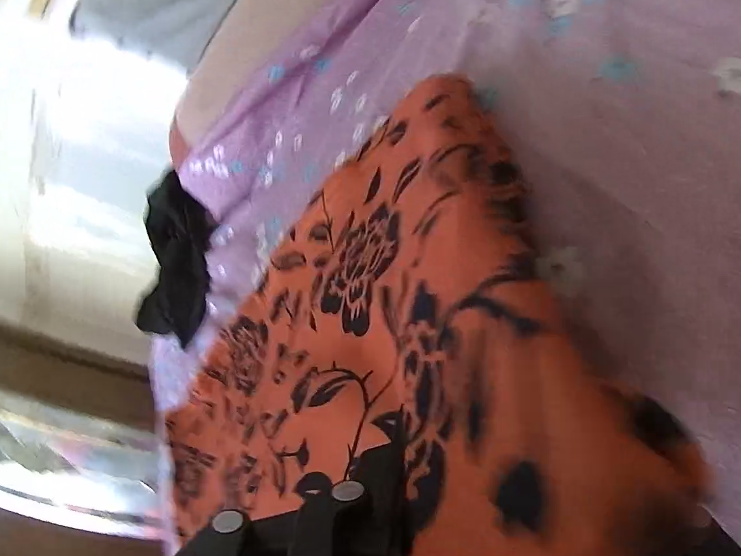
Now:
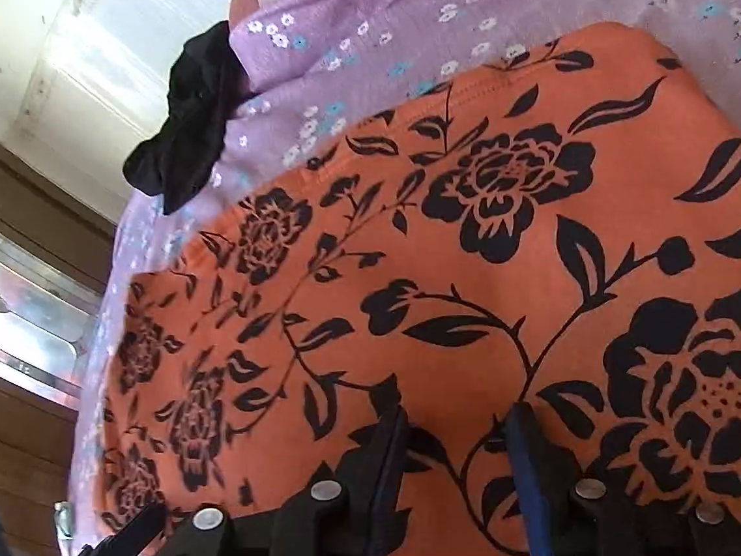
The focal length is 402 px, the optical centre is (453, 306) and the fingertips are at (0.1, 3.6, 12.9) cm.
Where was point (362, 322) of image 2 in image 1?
[291, 407]
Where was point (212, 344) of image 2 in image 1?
[230, 452]
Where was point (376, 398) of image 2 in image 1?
[300, 459]
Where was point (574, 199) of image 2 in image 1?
[392, 265]
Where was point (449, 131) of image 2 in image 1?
[332, 231]
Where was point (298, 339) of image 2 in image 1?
[269, 431]
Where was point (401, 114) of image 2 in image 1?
[299, 229]
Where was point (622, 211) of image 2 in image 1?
[411, 265]
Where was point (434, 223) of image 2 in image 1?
[328, 317]
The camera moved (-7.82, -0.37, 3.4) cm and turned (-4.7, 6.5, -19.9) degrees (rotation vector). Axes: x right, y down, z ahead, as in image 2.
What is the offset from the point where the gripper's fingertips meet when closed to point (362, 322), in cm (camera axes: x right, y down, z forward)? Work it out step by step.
In image 1: (291, 407)
Lens distortion: too large to triangulate
Depth by eye ≈ 16.0 cm
Right of the camera = (x − centre x) × depth ÷ focal length = (362 − 453) × 16.0 ÷ 402 = -3.6 cm
Down from the camera = (y − centre y) × depth ÷ focal length = (322 − 306) × 16.0 ÷ 402 = 0.6 cm
From the fingertips = (right, down, depth) − fingertips = (-3.6, 0.6, 16.0) − (0.1, 3.6, 12.9) = (-3.7, -3.0, 3.1) cm
Between the fingers? no
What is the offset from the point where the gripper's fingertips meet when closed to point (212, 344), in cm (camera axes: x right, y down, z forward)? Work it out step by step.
In image 1: (230, 452)
Lens distortion: too large to triangulate
Depth by eye ≈ 21.5 cm
Right of the camera ≈ -14.9 cm
Down from the camera ≈ 2.3 cm
From the fingertips = (right, down, depth) − fingertips = (-14.9, 2.3, 21.5) − (0.1, 3.6, 12.9) = (-15.0, -1.3, 8.6) cm
Between the fingers? no
